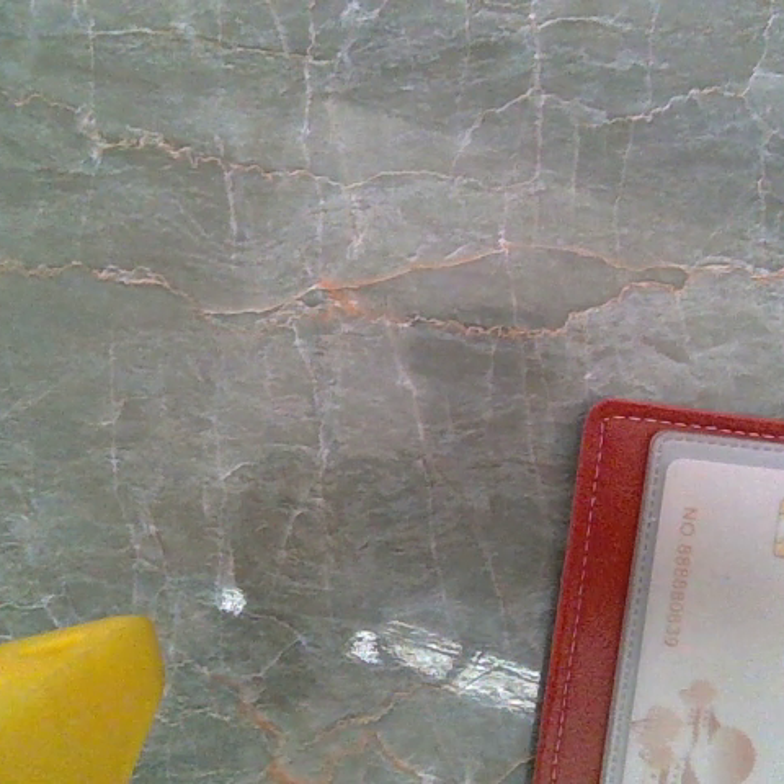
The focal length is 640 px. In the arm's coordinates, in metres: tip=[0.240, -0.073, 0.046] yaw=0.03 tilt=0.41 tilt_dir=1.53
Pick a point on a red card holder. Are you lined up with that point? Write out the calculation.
Red card holder: pixel (623, 428)
Spot straight below the gripper: (468, 554)
Error right in the image ≈ 0.031 m
Error up in the image ≈ 0.026 m
Image right, in the arm's axes = (cos(yaw), sin(yaw)) = (cos(0.03), sin(0.03)) = (1.000, 0.030)
Image up, in the arm's axes = (-sin(yaw), cos(yaw)) = (-0.030, 1.000)
Move = error right * image right + error up * image up = 0.031 * (1.000, 0.030) + 0.026 * (-0.030, 1.000) = (0.030, 0.027) m
New position = tip + move = (0.240, -0.073) + (0.030, 0.027) = (0.270, -0.046) m
Length of the move = sqrt(0.030^2 + 0.027^2) = 0.040 m
Lined up (within 0.02 m)? 0.040 >= 0.02, so no
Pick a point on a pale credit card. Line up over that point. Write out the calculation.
Pale credit card: pixel (753, 539)
Spot straight below the gripper: (468, 554)
Error right in the image ≈ 0.053 m
Error up in the image ≈ 0.004 m
Image right, in the arm's axes = (cos(yaw), sin(yaw)) = (cos(0.03), sin(0.03)) = (1.000, 0.030)
Image up, in the arm's axes = (-sin(yaw), cos(yaw)) = (-0.030, 1.000)
Move = error right * image right + error up * image up = 0.053 * (1.000, 0.030) + 0.004 * (-0.030, 1.000) = (0.053, 0.006) m
New position = tip + move = (0.240, -0.073) + (0.053, 0.006) = (0.293, -0.067) m
Length of the move = sqrt(0.053^2 + 0.006^2) = 0.053 m
Lined up to begin with (within 0.02 m)? 0.053 >= 0.02, so no
